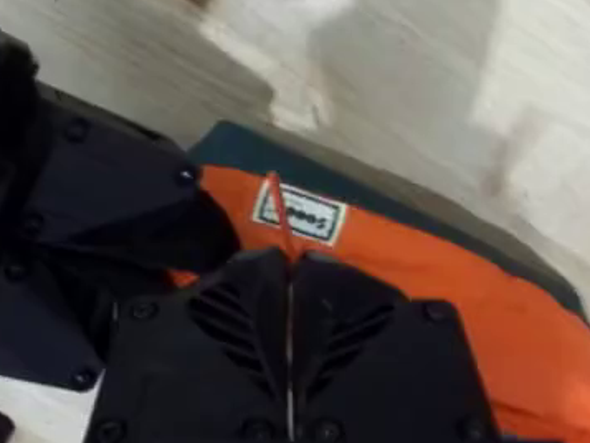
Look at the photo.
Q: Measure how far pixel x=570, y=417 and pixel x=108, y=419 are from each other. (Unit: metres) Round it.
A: 0.18 m
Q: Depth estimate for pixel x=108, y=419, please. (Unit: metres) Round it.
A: 0.13 m
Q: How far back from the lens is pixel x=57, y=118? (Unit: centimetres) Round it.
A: 17 cm
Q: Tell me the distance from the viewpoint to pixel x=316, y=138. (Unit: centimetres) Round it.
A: 29 cm
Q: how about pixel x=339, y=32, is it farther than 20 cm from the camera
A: Yes
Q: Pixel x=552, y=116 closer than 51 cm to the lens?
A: Yes
